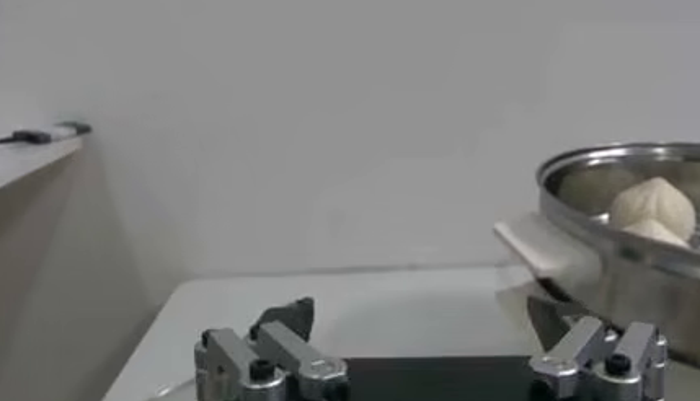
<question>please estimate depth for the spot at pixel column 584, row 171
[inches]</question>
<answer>19.5 inches</answer>
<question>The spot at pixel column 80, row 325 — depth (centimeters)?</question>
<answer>81.6 centimeters</answer>
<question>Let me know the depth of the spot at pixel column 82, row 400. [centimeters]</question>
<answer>85.4 centimeters</answer>
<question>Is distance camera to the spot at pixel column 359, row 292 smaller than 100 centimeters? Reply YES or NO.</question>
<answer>YES</answer>
